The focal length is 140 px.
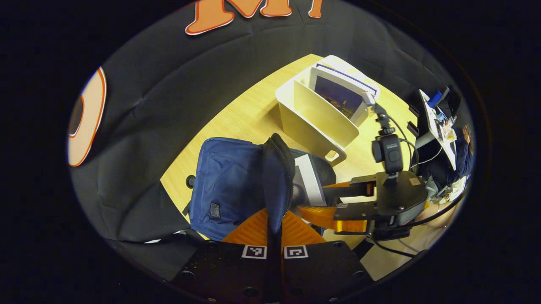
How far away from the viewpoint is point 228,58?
287 millimetres

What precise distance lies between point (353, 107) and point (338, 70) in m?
0.201

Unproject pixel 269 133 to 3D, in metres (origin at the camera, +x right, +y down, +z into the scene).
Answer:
(-0.004, -0.080, 0.470)

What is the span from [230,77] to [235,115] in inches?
6.84

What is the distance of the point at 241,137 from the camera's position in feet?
1.580

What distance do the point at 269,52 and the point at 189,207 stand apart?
29.14 inches

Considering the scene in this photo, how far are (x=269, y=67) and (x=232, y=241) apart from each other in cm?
65.1

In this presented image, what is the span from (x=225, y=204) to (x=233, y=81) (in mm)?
459

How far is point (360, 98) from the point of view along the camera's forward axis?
24.1 centimetres

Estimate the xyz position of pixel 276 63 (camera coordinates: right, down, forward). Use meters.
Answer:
(0.029, -0.470, 0.492)

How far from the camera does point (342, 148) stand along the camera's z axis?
1.343 ft

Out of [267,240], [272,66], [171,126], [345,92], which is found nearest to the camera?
[267,240]

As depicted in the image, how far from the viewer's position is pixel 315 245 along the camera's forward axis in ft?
0.204

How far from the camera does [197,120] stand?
0.435 meters

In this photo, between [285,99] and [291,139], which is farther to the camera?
[291,139]

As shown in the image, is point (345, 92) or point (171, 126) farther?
point (171, 126)

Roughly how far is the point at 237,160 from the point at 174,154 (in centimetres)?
31.4

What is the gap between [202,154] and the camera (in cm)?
36.1

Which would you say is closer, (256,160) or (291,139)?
(256,160)

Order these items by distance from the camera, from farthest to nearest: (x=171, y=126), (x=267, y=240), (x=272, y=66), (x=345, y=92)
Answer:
1. (x=272, y=66)
2. (x=171, y=126)
3. (x=345, y=92)
4. (x=267, y=240)

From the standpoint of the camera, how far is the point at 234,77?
0.396 meters

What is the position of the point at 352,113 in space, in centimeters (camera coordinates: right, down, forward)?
(22.0, -12.3, 30.0)

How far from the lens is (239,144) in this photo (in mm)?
371
